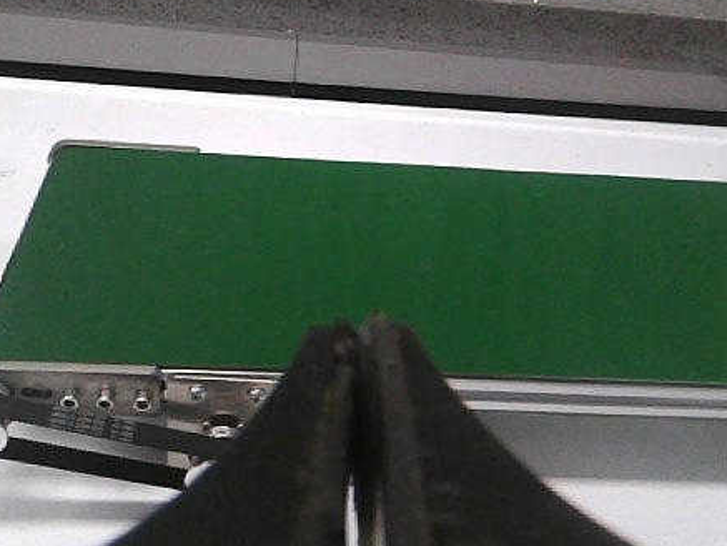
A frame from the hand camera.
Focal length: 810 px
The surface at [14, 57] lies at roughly 23.7 inches from the camera.
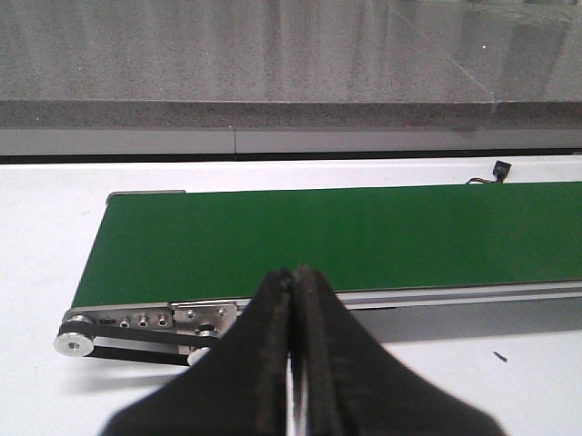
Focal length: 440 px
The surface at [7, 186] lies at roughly 22.9 inches from the camera.
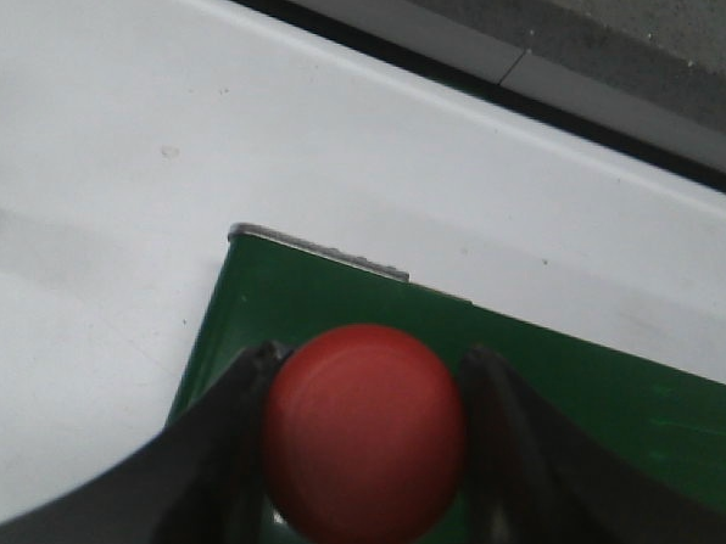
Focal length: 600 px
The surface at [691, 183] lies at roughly 17.1 inches from the camera.
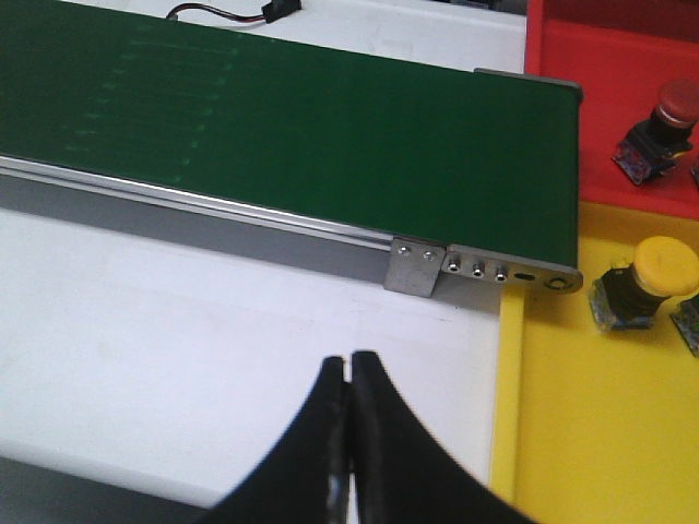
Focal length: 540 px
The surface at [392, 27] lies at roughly 20.5 inches from the camera.
